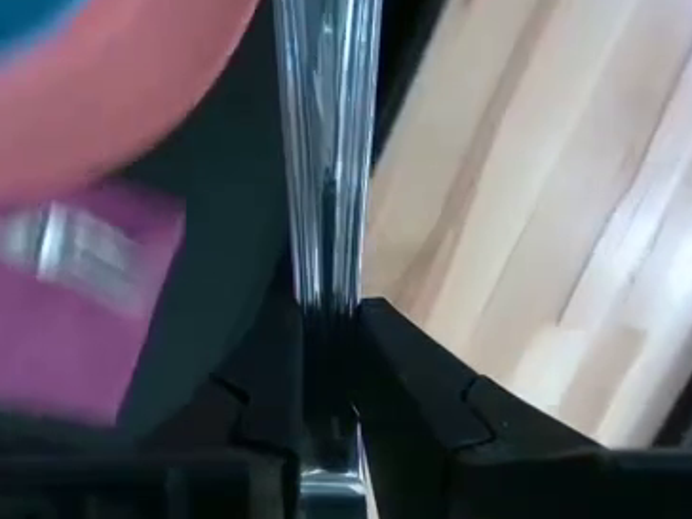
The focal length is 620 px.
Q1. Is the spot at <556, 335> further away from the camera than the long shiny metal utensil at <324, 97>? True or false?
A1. true

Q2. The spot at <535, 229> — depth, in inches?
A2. Close to 14.4 inches.

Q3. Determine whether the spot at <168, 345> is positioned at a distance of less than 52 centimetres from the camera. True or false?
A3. true

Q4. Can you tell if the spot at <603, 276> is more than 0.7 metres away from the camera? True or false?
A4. false

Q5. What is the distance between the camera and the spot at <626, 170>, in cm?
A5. Estimated at 37.3 centimetres.

